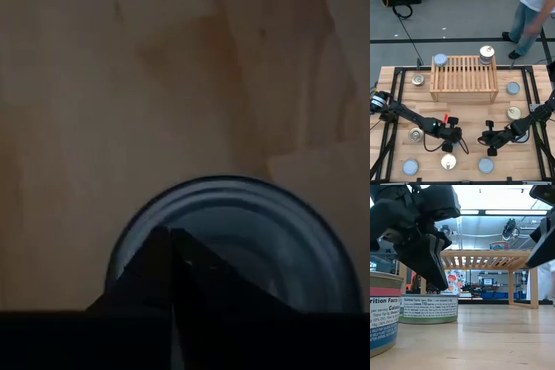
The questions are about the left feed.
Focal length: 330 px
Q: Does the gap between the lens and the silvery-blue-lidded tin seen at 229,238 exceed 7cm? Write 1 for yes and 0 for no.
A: 1
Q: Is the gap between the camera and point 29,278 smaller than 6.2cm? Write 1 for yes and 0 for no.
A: 0
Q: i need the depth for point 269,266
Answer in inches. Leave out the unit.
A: 5.0
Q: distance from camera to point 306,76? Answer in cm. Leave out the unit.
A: 16.1
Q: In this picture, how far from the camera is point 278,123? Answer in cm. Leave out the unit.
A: 15.8
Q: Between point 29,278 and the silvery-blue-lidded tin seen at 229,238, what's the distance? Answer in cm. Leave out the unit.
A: 9.8
